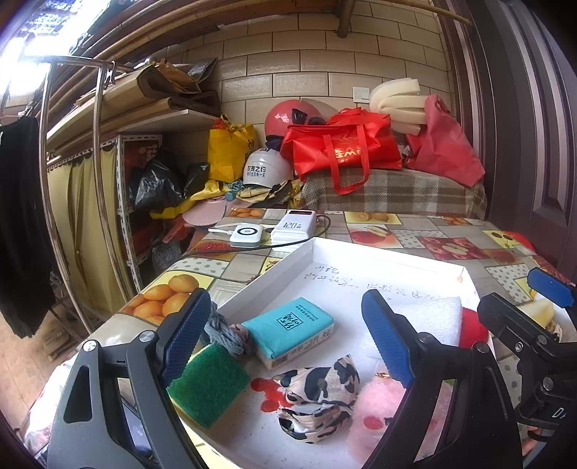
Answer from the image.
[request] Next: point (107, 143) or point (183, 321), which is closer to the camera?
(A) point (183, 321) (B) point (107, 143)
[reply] A
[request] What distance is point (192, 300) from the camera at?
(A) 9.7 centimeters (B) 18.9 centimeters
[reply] A
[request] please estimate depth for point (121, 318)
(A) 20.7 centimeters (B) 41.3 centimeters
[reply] A
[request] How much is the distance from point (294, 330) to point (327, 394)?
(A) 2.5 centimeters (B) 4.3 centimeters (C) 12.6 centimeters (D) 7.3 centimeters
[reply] D
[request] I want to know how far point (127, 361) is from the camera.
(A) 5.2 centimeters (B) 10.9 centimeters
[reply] A
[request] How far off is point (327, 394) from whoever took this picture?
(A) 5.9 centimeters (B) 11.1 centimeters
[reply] B
